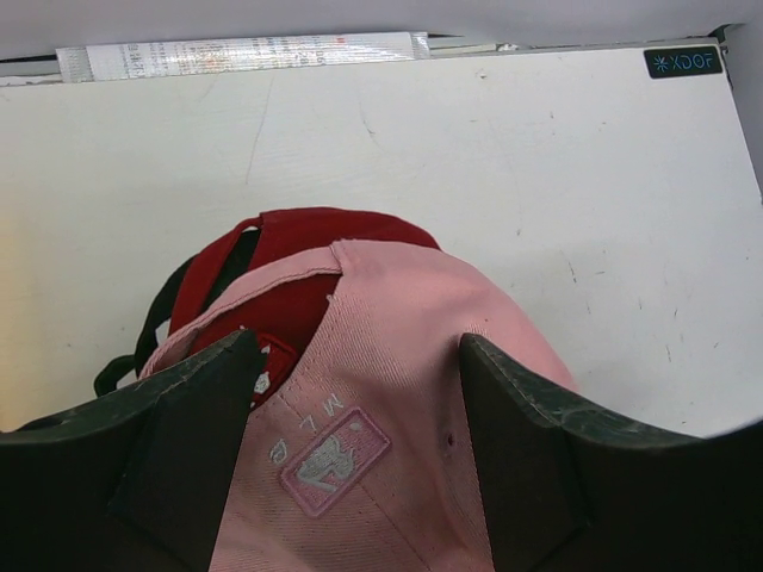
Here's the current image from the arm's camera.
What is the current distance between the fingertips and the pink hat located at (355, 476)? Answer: 41 mm
